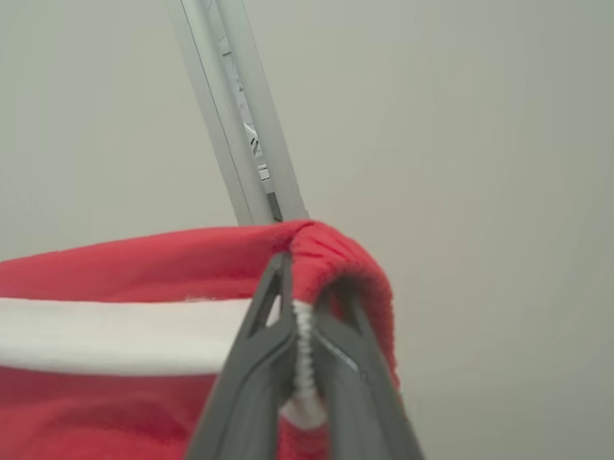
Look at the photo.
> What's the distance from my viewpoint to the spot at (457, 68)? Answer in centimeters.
41.9 cm or so.
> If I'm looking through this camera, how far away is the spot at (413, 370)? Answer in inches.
The depth is 19.8 in.
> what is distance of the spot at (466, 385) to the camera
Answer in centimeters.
Close to 48.3 cm.
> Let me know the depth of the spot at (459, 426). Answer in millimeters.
About 496 mm.
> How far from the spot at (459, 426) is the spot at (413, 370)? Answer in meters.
Best guess: 0.074 m.
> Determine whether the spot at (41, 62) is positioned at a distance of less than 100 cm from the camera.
yes
